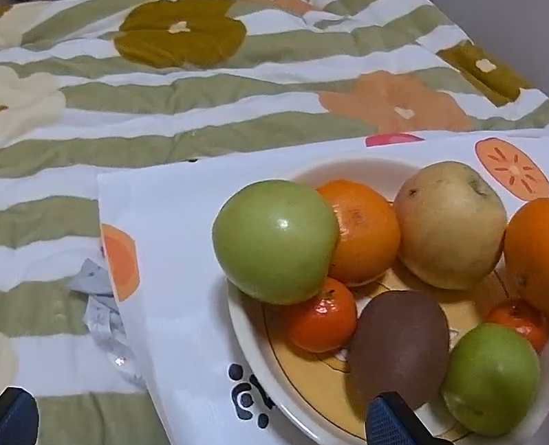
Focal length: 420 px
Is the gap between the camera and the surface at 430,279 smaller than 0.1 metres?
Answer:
no
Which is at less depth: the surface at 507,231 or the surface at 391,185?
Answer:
the surface at 507,231
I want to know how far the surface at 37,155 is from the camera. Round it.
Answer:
roughly 0.55 metres
